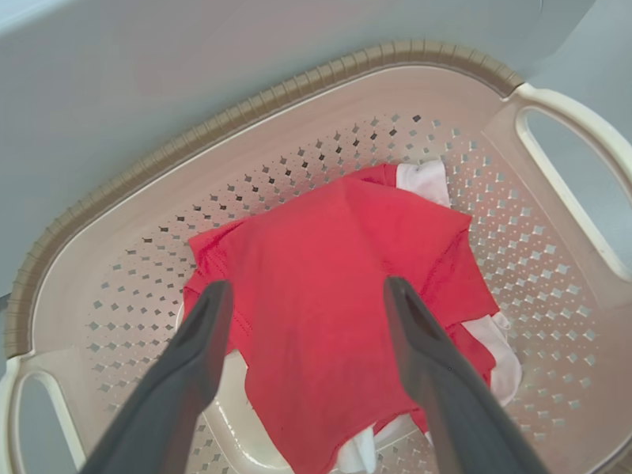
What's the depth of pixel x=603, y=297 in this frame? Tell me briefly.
The depth of pixel x=603, y=297 is 5.2 inches.
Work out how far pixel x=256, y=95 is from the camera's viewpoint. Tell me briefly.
Relative to the camera, pixel x=256, y=95 sits at a depth of 6.8 inches.
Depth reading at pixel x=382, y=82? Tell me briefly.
The range from the camera to pixel x=382, y=82 is 6.6 inches.
